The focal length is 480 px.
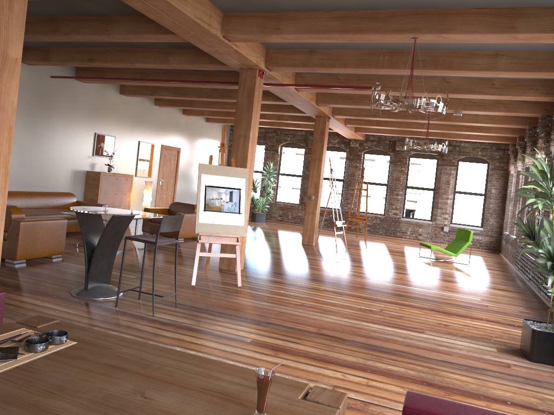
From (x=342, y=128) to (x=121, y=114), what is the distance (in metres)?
5.83

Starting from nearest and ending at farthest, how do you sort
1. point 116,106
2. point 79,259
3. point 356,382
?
point 356,382
point 79,259
point 116,106

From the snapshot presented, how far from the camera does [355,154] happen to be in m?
15.9

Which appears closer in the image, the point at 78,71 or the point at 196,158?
the point at 78,71

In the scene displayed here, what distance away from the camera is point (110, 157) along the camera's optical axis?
11.5 m

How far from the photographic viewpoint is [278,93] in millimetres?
9031

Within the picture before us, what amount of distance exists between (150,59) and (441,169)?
10.3 m

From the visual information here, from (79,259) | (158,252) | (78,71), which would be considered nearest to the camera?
(79,259)

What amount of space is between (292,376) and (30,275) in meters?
3.76

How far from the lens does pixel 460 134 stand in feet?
43.0

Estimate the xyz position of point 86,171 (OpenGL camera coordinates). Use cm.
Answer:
(-431, 32, -1083)

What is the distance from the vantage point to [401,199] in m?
15.5

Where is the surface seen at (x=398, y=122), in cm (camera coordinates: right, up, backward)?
(310, 160, -1223)

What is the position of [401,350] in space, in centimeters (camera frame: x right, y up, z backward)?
(114, -153, -442)

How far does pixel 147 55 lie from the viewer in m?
7.88

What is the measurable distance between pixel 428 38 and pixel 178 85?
18.6 ft

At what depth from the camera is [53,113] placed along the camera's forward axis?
9790mm

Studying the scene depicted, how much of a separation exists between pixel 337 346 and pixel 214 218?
8.62 ft

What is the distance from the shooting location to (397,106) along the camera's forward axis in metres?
4.83

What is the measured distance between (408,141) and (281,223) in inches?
321

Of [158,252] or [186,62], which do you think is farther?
[158,252]

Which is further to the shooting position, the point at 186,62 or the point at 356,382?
the point at 186,62

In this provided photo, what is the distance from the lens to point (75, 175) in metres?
10.5
